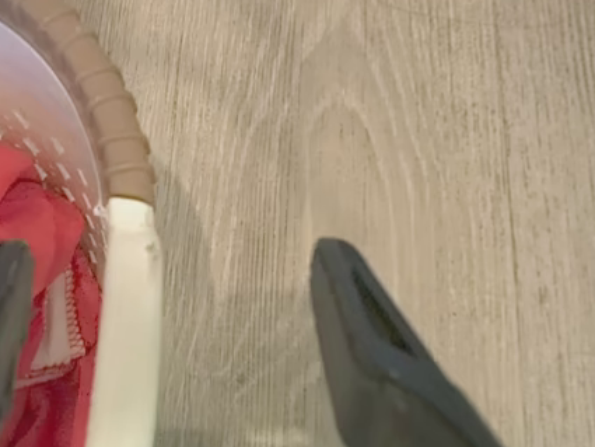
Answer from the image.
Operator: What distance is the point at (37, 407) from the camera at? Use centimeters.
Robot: The depth is 21.4 centimeters.
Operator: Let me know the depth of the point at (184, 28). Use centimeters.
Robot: It's about 31.5 centimeters away.
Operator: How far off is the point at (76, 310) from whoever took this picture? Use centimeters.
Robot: It's about 21.1 centimeters away.
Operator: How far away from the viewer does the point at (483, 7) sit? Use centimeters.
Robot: The camera is 33.9 centimeters from the point at (483, 7).
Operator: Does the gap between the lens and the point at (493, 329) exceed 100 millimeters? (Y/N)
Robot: Y.
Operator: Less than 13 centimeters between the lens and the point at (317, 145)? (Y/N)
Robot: N.
